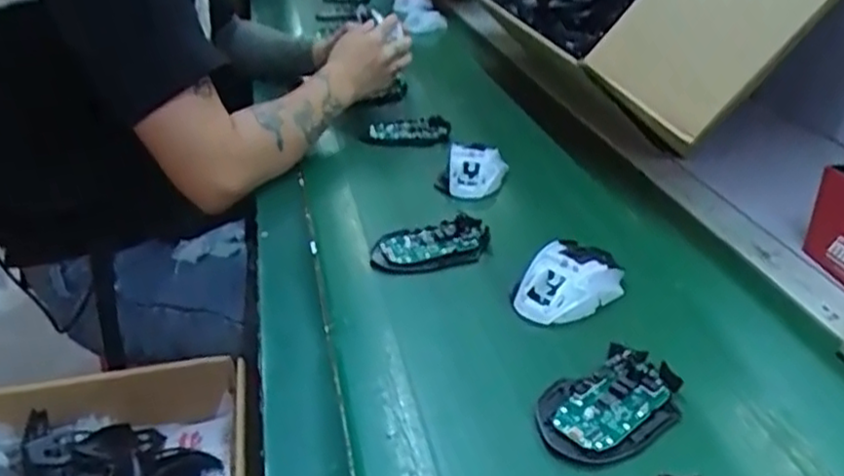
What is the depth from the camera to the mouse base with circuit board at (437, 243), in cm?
66.1
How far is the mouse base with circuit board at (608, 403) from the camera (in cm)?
48.1
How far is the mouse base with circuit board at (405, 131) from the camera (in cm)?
90.0
